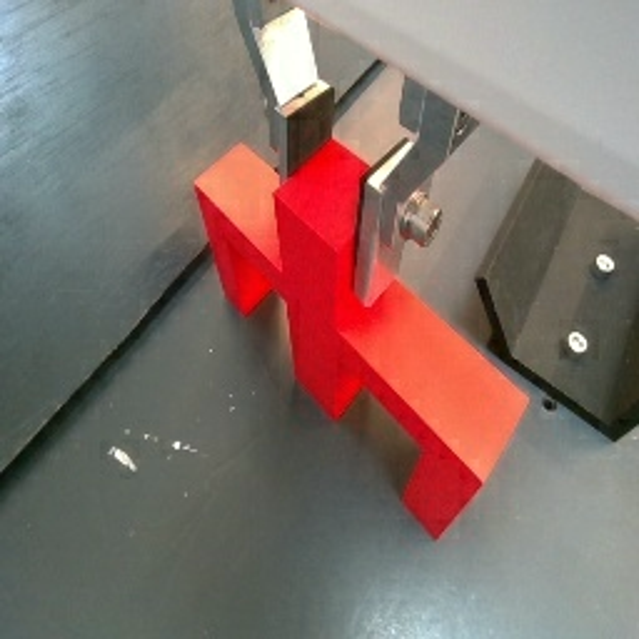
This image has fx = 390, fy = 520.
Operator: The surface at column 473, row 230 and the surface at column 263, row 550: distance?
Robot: Best guess: 19.4cm.
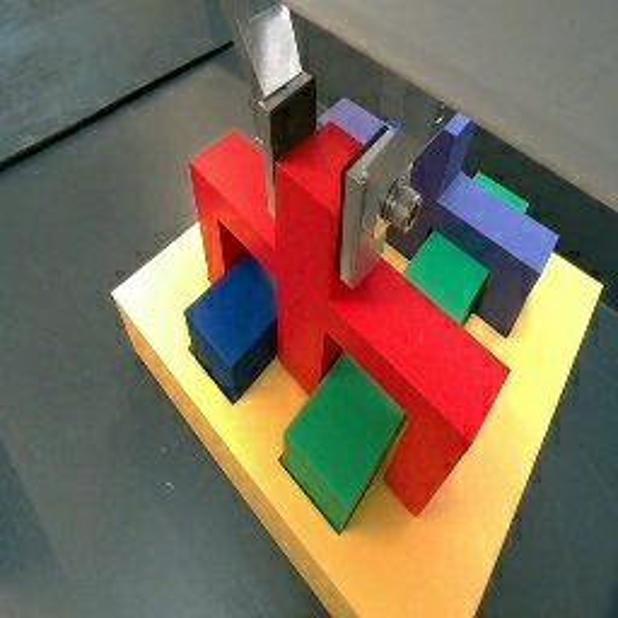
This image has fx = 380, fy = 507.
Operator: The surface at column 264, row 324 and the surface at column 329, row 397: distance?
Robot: Best guess: 4.5cm.
